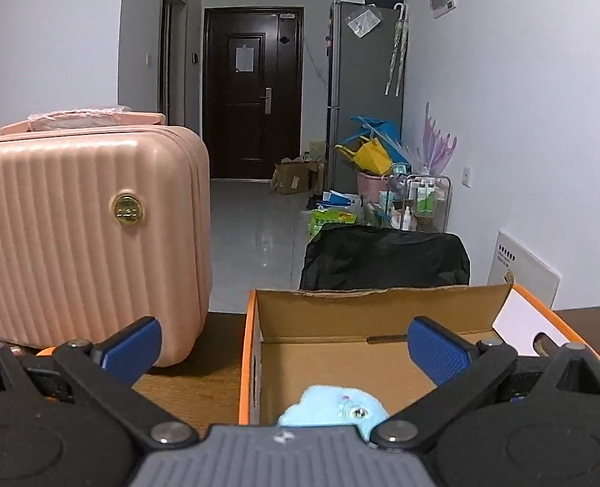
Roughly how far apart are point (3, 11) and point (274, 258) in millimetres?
2804

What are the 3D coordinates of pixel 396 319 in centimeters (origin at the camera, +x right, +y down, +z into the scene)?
(11.0, 8.8, 43.0)

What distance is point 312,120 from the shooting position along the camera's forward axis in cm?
438.6

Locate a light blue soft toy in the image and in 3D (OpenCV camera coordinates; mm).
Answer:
(331, 404), at (26, 129, 290)

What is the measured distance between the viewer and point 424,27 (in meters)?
2.077

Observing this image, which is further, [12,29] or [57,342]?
[12,29]

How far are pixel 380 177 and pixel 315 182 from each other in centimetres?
174.6

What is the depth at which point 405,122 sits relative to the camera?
8.645 feet

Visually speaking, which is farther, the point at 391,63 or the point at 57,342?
the point at 391,63

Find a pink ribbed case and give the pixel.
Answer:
(75, 241)

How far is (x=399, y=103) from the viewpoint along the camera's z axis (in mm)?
2669

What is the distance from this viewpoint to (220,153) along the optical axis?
4.495 m

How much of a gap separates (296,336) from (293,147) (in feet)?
13.967

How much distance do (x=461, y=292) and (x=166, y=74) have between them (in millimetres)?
3494

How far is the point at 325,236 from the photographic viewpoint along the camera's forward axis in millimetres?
1129

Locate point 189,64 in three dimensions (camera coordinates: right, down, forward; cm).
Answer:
(-115.1, -187.7, 364.3)

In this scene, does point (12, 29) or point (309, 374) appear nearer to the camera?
point (309, 374)

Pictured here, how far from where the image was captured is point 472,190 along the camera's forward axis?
1594 mm

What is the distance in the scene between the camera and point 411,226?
6.196ft
